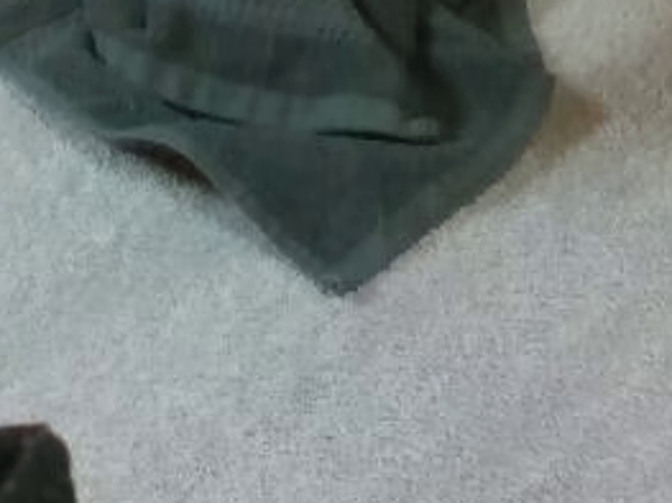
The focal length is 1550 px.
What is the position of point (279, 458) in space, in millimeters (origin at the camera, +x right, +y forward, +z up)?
(-18, 511, -67)

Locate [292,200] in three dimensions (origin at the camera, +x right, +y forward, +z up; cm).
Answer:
(-1.6, 56.8, 1.9)

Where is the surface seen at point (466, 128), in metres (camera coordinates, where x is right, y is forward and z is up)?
(0.052, 0.613, 0.048)

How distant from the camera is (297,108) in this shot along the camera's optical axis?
62.0cm

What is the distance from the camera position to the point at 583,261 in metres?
0.570

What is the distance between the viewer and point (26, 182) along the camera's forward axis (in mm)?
604

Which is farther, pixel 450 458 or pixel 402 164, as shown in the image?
pixel 402 164

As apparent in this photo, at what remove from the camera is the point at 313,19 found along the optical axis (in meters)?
0.624

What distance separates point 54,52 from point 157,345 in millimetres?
152

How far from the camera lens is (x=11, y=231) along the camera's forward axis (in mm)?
586

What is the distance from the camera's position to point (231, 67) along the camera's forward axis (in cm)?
62.5

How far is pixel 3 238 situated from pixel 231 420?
122 millimetres

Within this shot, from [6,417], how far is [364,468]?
0.119m

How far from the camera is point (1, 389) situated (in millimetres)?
534

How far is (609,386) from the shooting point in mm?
529

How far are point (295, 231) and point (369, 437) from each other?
0.087 metres

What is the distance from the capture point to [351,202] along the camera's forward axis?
1.880 ft

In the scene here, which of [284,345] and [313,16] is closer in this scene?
[284,345]

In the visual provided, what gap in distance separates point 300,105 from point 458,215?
8.3 cm

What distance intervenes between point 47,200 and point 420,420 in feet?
0.571
